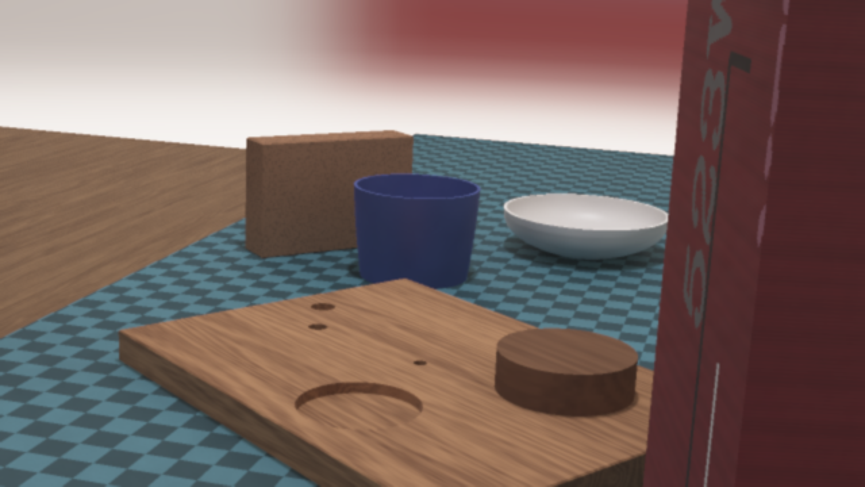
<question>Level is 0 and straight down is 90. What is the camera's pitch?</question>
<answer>14 degrees</answer>
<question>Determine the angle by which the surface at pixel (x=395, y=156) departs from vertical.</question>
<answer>0 degrees</answer>
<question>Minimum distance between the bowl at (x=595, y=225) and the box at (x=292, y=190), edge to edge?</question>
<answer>2 inches</answer>
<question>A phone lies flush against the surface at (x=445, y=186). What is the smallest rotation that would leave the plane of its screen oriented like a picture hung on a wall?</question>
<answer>3 degrees</answer>
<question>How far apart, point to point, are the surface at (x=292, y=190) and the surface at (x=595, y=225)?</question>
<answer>7 inches</answer>
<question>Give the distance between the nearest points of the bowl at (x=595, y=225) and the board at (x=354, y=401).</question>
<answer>4 inches</answer>
